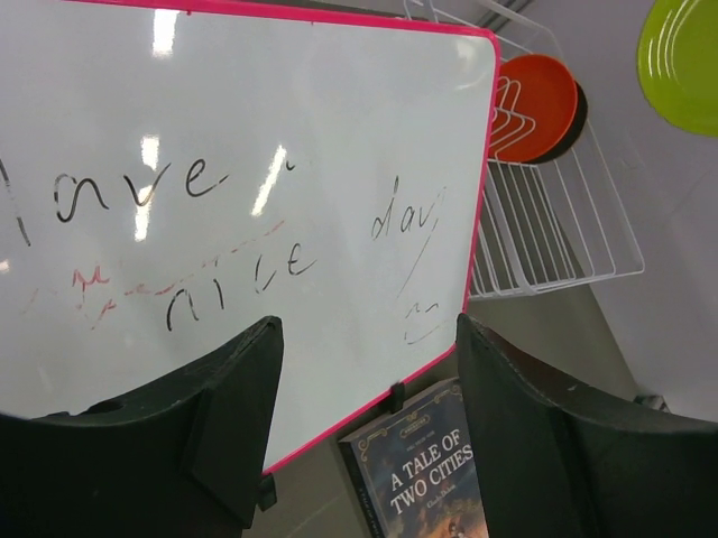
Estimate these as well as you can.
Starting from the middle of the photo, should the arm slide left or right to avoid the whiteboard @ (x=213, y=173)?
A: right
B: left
A: right
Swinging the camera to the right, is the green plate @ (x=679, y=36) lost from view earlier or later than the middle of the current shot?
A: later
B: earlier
A: later
